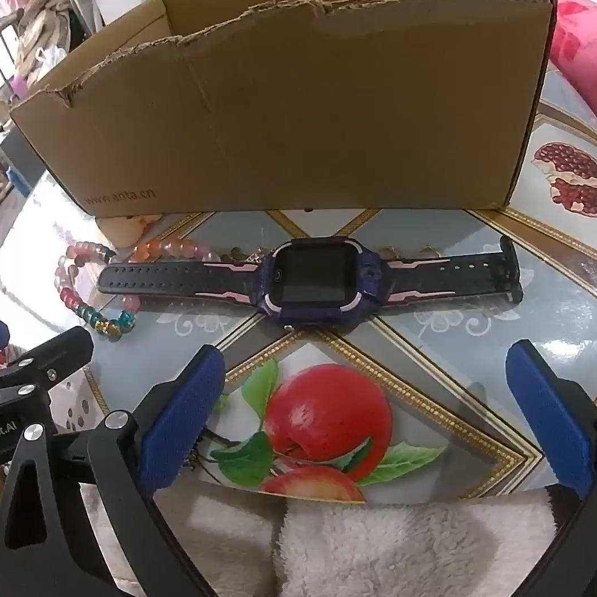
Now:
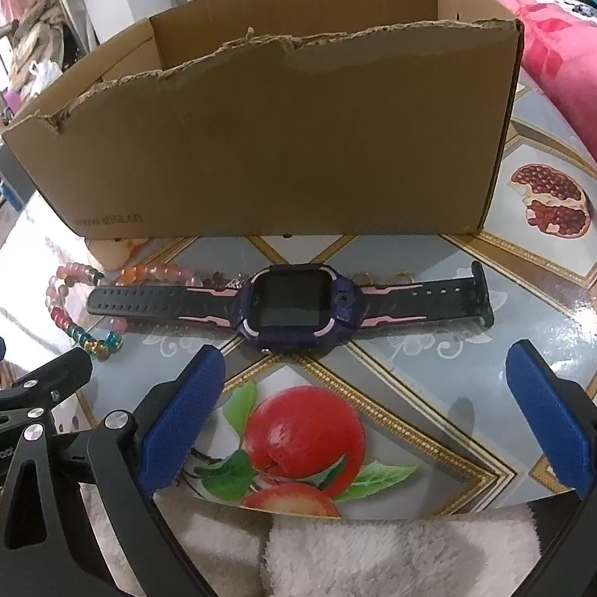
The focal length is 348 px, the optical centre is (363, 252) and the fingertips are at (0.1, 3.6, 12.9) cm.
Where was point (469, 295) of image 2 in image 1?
[497, 271]
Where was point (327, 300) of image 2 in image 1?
[353, 274]
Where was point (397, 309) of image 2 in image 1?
[425, 284]
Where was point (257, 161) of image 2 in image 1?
[281, 131]
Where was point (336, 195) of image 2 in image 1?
[362, 166]
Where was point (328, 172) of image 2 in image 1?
[355, 142]
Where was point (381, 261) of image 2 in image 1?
[407, 235]
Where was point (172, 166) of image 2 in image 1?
[190, 137]
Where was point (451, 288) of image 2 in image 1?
[480, 263]
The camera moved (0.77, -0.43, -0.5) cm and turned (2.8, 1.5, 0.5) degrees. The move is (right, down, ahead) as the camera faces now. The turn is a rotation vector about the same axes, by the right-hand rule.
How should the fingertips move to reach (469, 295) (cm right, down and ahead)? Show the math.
Match in image 1: (497, 271)
Lens distortion: too large to triangulate
Estimated depth: about 15.0 cm
Right of the camera: about 4.8 cm
Down from the camera: about 1.9 cm
Offset = (right, down, depth) - fingertips = (4.8, 1.9, 15.0) - (0.1, 3.6, 12.9) = (4.7, -1.7, 2.1) cm
Is that point where the fingertips would close? no
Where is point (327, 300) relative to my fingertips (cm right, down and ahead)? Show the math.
Match in image 1: (353, 274)
Lens distortion: small
Corrected for the turn = (353, 274) rotated by (-2.8, -1.5, -0.5) degrees = (344, 291)
Disparity in x = 344 - 327 = 17 px
Pixels from centre = 344 - 363 = -19 px
Depth = (focal length * move right - pixels from centre * move ahead) / disparity = (348 * 0.77 - (-19) * (-0.5)) / 17 = (267.96 - 9.5) / 17 = 258.46 / 17 = 15.2 cm
Right of the camera = (x - centre x) * depth / focal length = (327 - 363) * 15.2 / 348 = -1.6 cm
Down from the camera = (y - centre y) * depth / focal length = (300 - 252) * 15.2 / 348 = 2.1 cm
Offset = (right, down, depth) - fingertips = (-1.6, 2.1, 15.2) - (0.1, 3.6, 12.9) = (-1.7, -1.5, 2.3) cm
Is that point where the fingertips would close? no
